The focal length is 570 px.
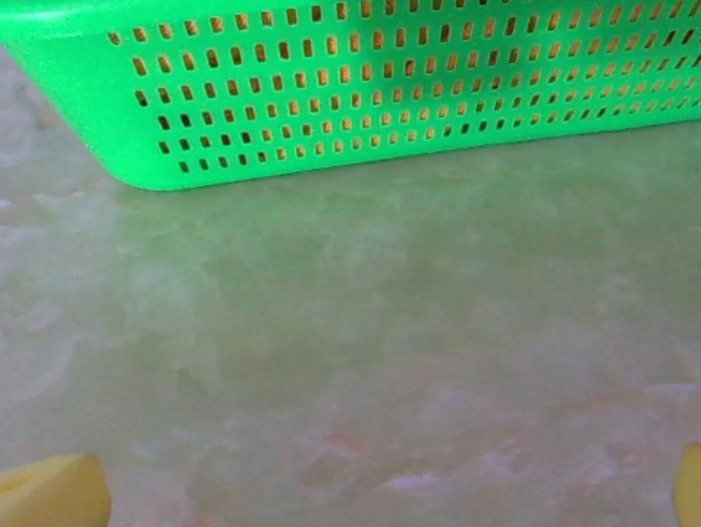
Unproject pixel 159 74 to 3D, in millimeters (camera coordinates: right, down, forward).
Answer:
(-59, -59, 178)

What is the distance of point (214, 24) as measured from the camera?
16.6 cm

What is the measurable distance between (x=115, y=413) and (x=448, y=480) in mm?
100

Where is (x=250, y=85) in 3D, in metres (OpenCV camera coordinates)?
(-0.033, -0.058, 0.188)

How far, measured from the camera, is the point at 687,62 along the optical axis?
21.1 centimetres

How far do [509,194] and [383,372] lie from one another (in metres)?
0.096

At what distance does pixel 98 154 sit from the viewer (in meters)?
0.220

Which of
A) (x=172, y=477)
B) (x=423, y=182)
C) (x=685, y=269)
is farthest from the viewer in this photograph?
(x=423, y=182)

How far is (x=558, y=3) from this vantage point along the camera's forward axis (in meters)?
0.176

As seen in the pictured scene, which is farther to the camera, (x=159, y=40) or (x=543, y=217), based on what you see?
(x=543, y=217)

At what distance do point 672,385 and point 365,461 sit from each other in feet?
0.318

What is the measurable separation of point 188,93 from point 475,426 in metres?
0.139

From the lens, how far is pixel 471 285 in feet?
0.655

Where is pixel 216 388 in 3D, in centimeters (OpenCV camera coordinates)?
(-4.1, 3.8, 17.9)

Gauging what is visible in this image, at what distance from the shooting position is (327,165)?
0.765 ft

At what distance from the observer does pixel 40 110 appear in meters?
0.282

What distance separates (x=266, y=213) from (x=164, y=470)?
103 millimetres

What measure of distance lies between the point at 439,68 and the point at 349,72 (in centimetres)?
3.1

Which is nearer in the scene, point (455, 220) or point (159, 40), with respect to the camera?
point (159, 40)

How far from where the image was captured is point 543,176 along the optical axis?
0.767 feet

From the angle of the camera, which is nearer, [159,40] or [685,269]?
[159,40]

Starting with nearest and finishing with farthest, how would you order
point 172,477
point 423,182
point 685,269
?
point 172,477
point 685,269
point 423,182

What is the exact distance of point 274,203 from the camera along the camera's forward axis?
23.2 cm
